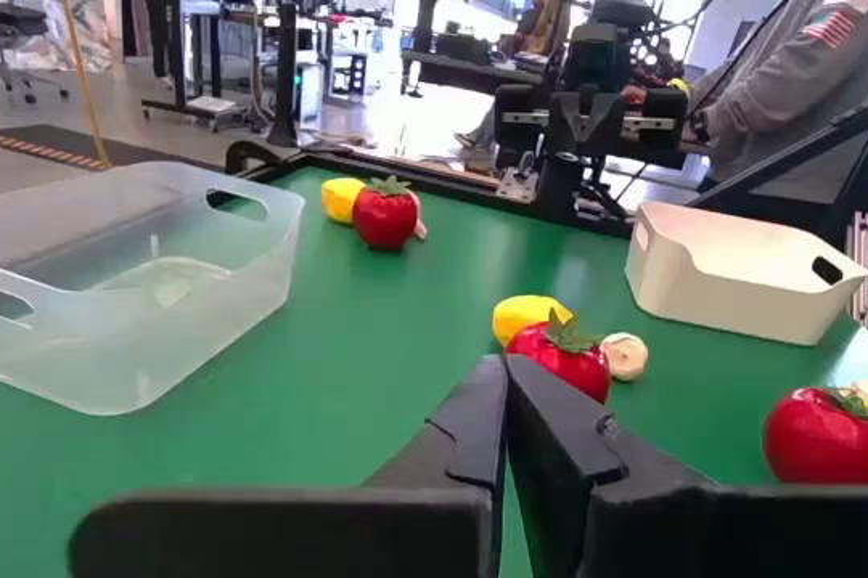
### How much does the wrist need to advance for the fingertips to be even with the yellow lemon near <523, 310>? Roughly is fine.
about 0.27 m

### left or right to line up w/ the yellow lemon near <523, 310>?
right

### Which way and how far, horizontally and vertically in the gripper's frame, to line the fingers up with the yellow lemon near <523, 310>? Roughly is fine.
right: 0.04 m; down: 0.09 m

